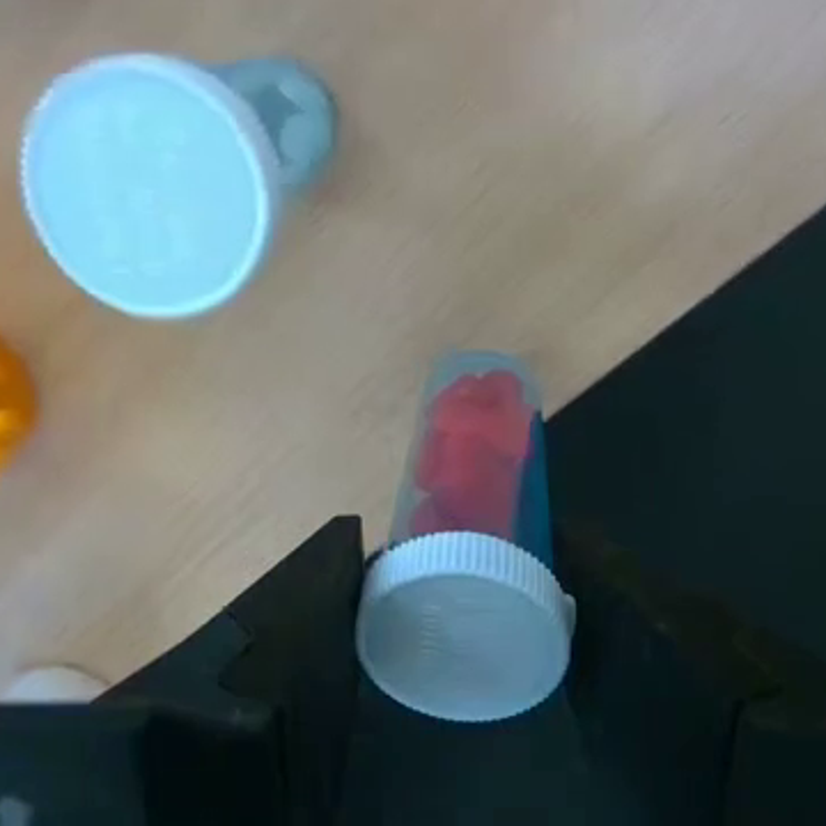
The white cap at pixel <466, 611> width? Use a full sentence. The white cap at pixel <466, 611> is roughly 1.0 inches across.
